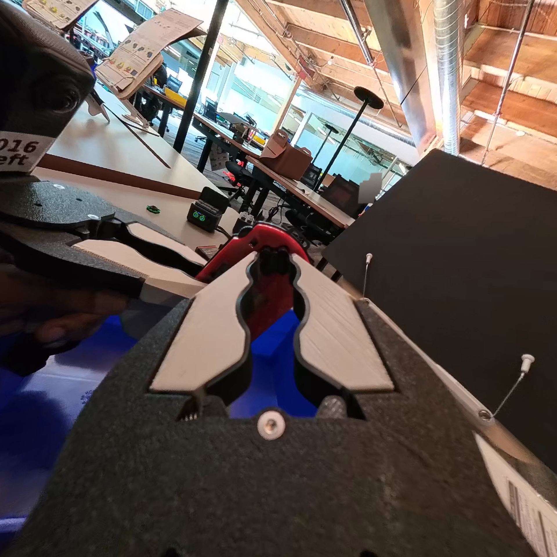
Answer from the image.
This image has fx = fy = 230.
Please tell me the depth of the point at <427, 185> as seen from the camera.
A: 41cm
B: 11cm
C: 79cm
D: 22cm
A

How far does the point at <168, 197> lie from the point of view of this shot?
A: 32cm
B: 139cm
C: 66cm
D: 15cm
C

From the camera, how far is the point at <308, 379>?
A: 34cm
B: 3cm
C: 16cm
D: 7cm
D

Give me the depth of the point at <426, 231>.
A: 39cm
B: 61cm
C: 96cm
A

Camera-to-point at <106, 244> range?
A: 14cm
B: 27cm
A

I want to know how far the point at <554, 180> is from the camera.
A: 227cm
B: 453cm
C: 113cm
B

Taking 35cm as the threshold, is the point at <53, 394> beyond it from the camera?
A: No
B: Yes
A

